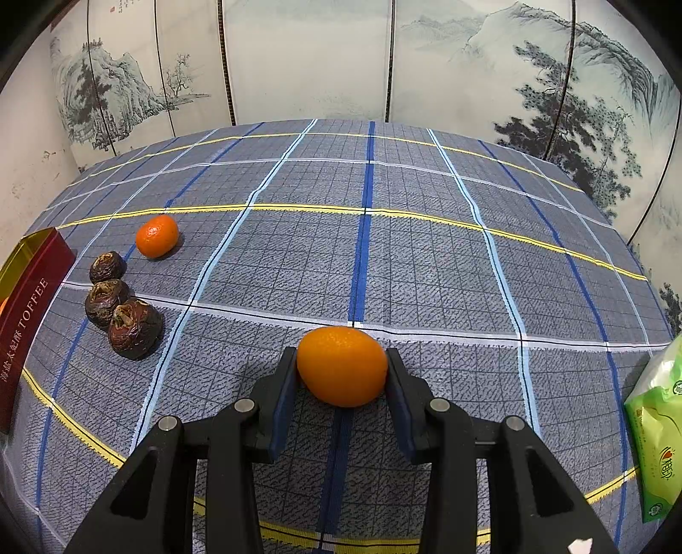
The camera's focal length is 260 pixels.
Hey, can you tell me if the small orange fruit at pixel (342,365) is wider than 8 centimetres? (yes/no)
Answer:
no
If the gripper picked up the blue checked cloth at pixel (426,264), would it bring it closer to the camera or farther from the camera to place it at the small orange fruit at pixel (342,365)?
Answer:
closer
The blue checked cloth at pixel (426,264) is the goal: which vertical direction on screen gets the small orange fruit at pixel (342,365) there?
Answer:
up
